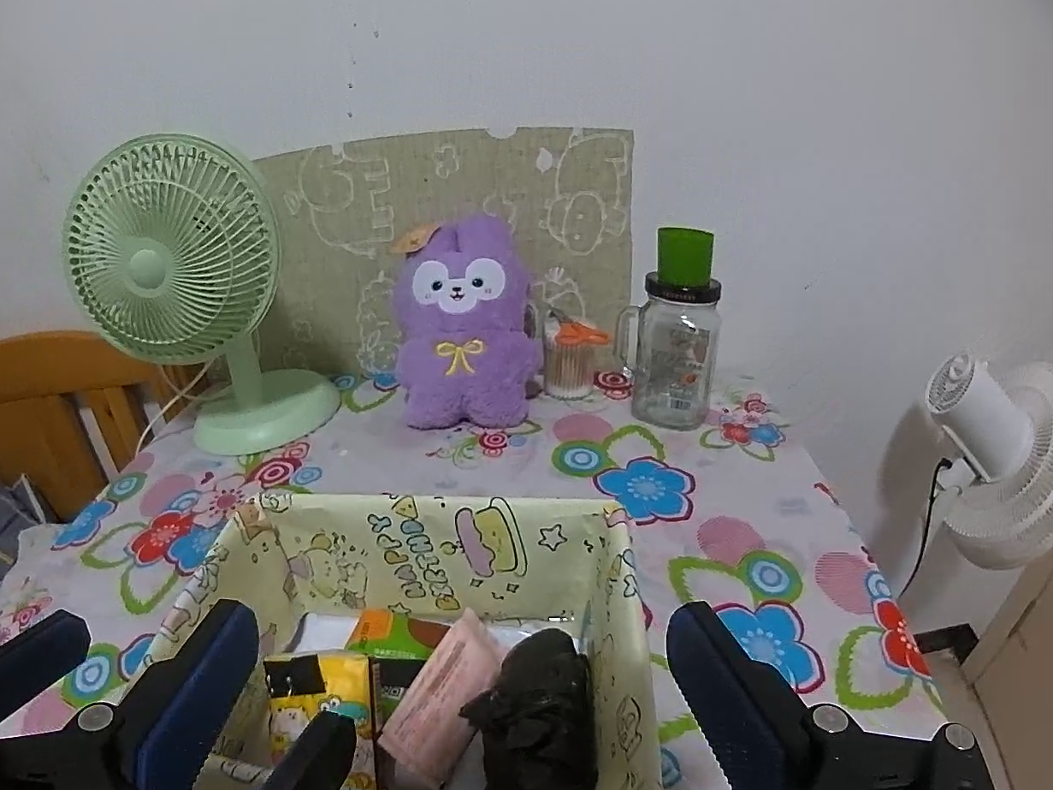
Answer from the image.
Operator: Judging by the image, how wide do you think the purple plush toy is? A rough figure will do. Tell me briefly.
Robot: About 12 cm.
Operator: Between the purple plush toy and the yellow tissue pack at <321, 696>, which is further from where the shot was taken? Answer in a sentence.
Robot: That's the purple plush toy.
Operator: For the green-and-orange packet and the crumpled black bag, whose distance to the camera is larger? Answer in a sentence.
Robot: The green-and-orange packet is deeper.
Operator: Distance from camera: which is greater, the green desk fan or the pink pack at <440, 687>? Tell me briefly.
Robot: Farther: the green desk fan
Operator: Which of the table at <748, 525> and the pale yellow cartoon-printed box is the camera farther from? Answer in a sentence.
Robot: The table is more distant.
